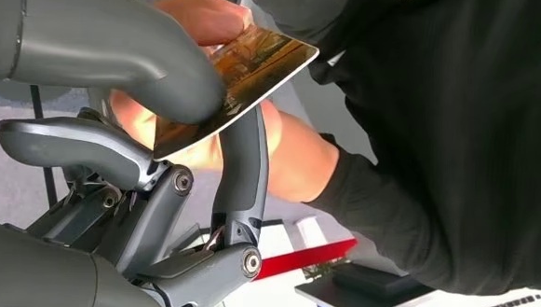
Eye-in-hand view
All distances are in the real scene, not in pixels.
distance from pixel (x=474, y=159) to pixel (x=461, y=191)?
I get 1.5 inches.

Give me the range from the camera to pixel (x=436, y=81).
Looks like 20.0 inches.

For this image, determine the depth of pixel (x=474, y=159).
About 19.0 inches.

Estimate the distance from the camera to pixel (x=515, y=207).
Its depth is about 18.2 inches.

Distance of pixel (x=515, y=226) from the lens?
Depth: 18.1 inches.

